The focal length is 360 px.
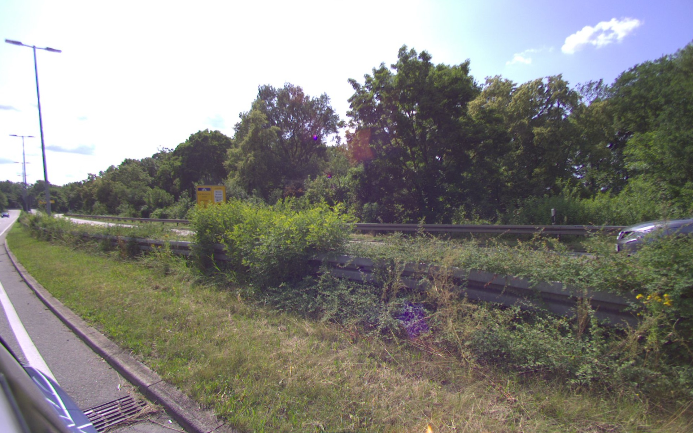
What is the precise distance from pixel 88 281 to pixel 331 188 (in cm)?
1984

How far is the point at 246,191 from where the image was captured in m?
38.0

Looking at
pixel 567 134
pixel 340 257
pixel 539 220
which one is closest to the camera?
pixel 340 257

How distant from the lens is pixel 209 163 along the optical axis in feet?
227

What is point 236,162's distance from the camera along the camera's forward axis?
154 feet

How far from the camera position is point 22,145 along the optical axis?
1625 inches

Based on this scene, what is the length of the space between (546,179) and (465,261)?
32.0m

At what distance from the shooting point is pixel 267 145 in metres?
42.4

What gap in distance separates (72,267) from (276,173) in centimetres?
3129

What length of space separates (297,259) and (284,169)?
36.1 meters

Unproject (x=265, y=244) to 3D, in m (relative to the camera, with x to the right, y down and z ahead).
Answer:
(-1.08, 0.40, 5.14)

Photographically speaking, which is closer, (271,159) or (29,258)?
(29,258)

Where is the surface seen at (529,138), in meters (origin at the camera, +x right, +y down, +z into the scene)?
(16.67, -6.60, 31.92)

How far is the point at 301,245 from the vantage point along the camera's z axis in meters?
4.75

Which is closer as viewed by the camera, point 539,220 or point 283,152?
point 539,220

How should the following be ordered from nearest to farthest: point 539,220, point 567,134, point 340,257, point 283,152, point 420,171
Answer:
1. point 340,257
2. point 539,220
3. point 420,171
4. point 567,134
5. point 283,152

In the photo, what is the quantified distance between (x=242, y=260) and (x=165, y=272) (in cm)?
283

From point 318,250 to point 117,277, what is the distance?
17.7ft

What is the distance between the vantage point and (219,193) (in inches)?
1291

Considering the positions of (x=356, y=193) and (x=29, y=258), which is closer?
(x=29, y=258)

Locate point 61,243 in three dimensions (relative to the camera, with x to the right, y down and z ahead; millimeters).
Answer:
(-11140, 1085, 14365)

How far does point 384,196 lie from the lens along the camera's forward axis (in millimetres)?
20539

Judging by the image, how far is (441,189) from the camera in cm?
1867
